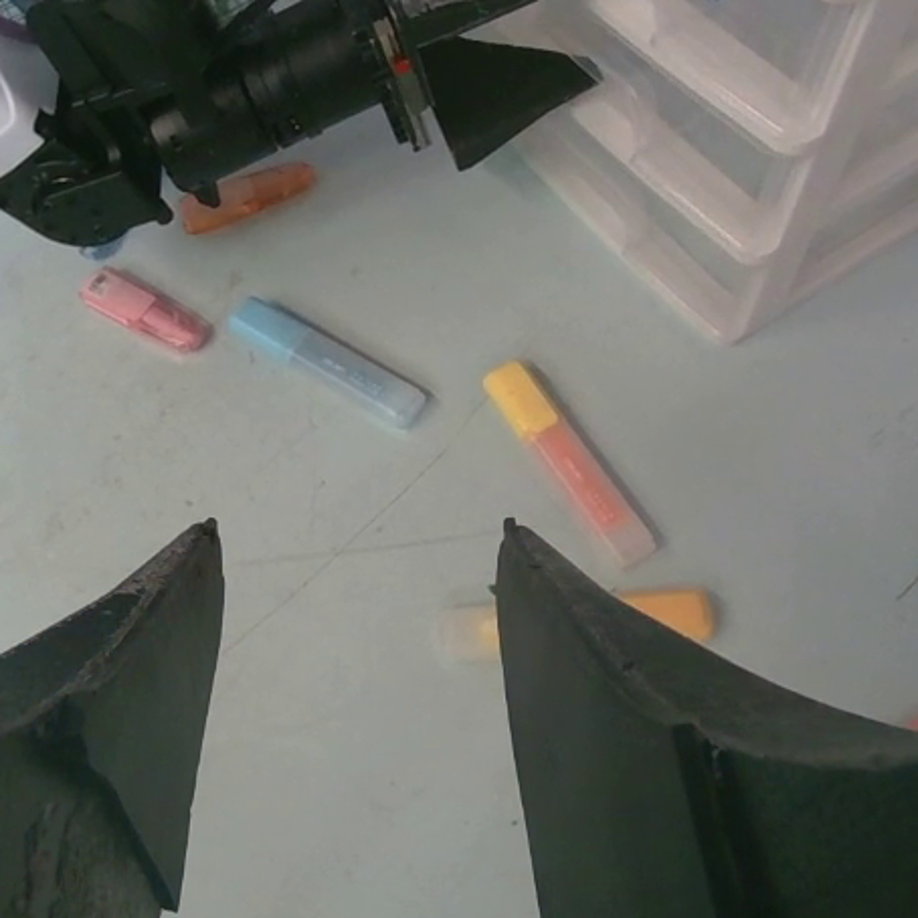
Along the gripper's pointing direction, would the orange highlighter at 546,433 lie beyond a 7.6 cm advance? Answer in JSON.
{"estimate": true}
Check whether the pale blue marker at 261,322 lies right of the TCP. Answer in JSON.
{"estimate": false}
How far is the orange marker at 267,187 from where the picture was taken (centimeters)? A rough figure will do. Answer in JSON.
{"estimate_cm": 52}
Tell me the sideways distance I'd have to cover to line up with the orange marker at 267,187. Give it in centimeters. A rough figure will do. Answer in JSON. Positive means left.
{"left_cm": 6}
